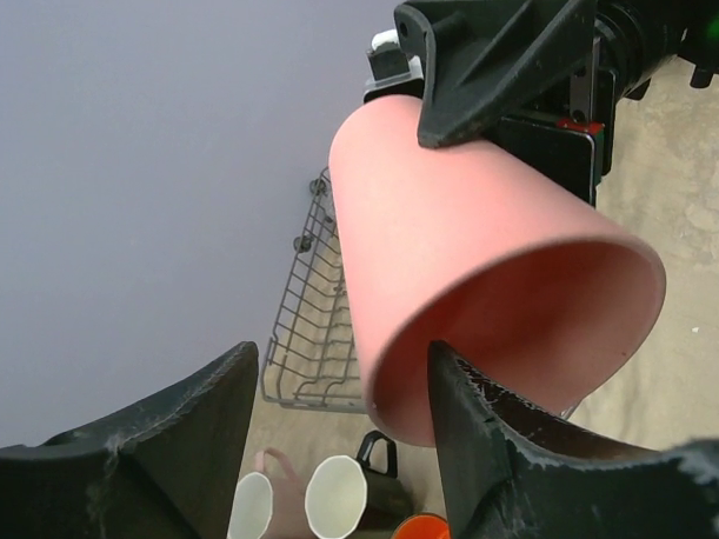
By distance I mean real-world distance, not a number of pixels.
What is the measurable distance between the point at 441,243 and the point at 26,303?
25.38 inches

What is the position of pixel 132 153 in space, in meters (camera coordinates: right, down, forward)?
(-0.316, -0.161, 0.640)

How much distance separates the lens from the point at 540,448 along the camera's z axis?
0.207 ft

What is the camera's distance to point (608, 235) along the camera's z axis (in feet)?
0.34

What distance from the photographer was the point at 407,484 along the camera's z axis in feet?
1.81

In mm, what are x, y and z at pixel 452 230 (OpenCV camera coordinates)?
(23, -10, 111)

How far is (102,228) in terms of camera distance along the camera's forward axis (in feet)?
2.06

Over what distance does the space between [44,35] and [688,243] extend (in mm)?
784

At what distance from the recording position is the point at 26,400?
59.1cm

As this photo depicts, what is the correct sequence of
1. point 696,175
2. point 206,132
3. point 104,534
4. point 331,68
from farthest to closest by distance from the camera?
point 331,68 > point 206,132 > point 696,175 > point 104,534

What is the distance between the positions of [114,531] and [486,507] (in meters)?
0.06

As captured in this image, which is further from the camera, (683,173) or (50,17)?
(50,17)

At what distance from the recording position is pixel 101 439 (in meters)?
0.07

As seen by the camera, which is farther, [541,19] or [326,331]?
[326,331]

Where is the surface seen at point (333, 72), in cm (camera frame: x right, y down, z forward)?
(-4.8, -36.5, 85.2)

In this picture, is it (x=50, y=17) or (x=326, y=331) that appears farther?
(x=326, y=331)

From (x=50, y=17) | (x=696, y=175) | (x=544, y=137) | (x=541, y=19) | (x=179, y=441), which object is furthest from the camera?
(x=50, y=17)

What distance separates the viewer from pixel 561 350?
0.15 meters

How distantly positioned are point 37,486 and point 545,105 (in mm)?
227

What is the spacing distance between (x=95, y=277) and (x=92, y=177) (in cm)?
13.4

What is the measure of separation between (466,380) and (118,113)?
0.67 metres

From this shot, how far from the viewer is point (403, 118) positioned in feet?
0.56

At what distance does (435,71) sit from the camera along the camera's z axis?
0.17 meters
